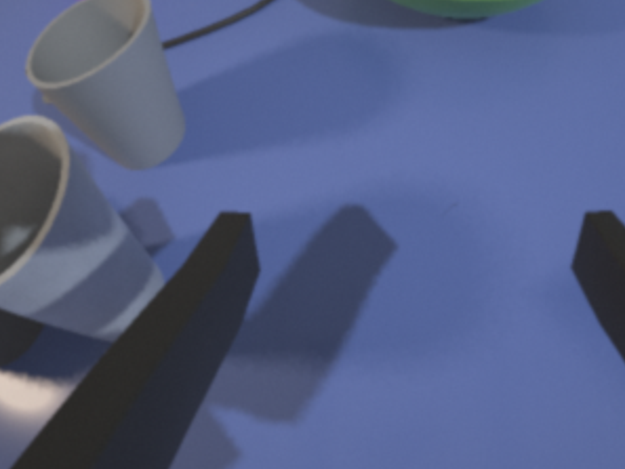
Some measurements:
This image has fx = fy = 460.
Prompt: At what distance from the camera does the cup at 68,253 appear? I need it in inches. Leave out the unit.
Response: 5.3

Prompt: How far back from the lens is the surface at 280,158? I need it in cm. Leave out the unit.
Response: 23.9

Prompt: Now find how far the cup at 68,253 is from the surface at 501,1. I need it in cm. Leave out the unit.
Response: 23.5

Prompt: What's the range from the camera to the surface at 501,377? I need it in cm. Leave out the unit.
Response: 17.5

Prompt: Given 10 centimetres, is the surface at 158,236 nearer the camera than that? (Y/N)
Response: N

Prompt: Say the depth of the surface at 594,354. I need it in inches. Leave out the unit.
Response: 6.7

